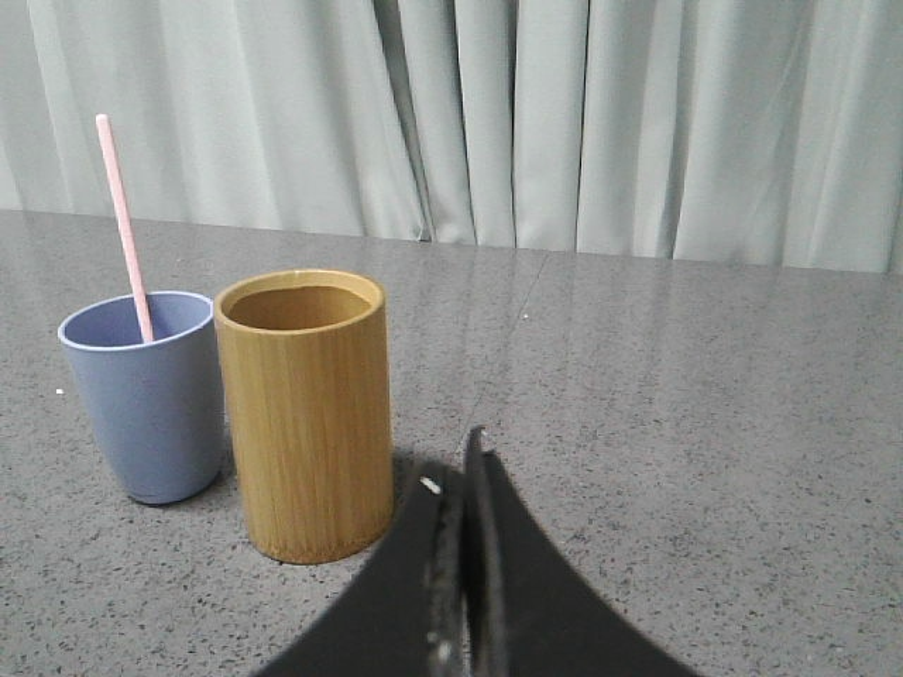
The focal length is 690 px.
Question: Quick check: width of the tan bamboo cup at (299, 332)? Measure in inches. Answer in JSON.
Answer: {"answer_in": 3.0}

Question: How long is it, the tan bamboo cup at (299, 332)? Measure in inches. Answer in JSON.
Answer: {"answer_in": 5.9}

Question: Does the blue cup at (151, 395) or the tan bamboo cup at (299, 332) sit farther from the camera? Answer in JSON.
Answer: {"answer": "blue cup"}

